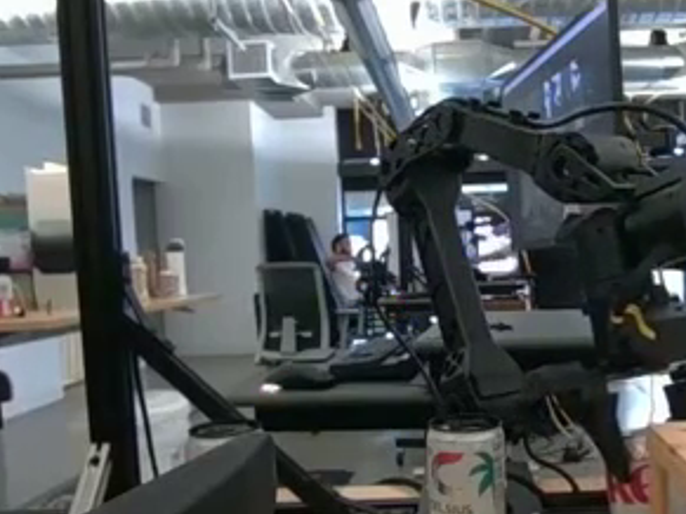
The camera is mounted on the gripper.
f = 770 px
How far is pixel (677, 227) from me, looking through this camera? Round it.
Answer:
Maybe 0.5 m.
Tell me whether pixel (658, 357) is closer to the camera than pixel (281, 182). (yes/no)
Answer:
Yes.
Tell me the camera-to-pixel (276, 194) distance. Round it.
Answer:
Its depth is about 5.4 m.
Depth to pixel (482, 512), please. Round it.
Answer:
About 0.5 m from the camera.
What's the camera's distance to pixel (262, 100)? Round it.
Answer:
About 5.5 m.
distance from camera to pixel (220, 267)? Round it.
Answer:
Depth: 5.4 m.
